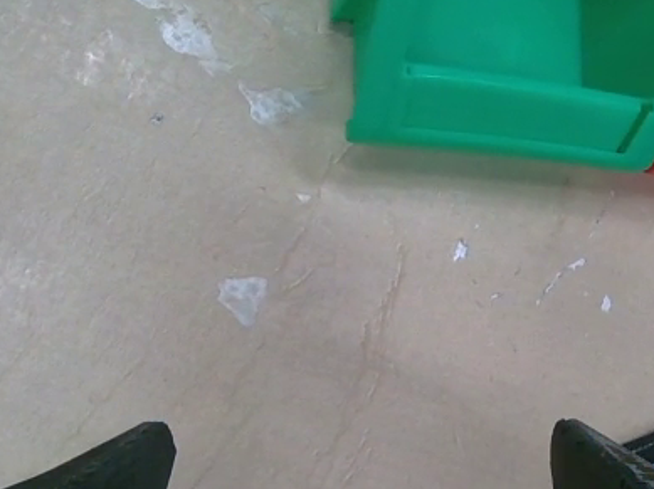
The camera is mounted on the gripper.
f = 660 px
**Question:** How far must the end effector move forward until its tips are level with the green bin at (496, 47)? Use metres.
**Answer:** 0.178 m.

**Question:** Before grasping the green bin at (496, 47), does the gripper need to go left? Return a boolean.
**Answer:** false

